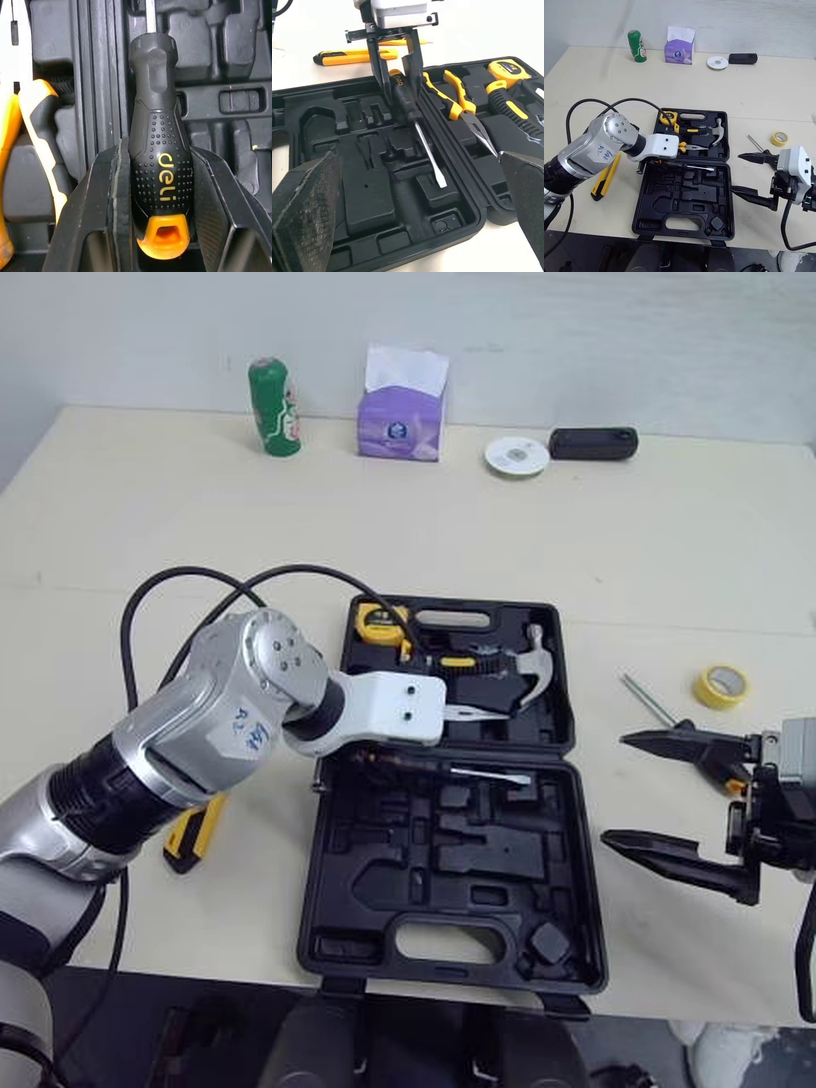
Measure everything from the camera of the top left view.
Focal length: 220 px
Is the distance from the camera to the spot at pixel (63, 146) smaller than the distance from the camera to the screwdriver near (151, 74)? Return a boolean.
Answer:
False
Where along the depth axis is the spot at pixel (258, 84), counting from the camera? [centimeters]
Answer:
11.3 centimeters
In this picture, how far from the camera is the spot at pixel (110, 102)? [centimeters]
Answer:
10.6 centimeters
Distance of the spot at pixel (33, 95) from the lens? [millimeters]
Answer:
109 millimeters
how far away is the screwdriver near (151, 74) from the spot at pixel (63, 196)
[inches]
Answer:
2.7 inches
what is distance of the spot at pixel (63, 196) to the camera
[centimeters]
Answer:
10.5 centimeters
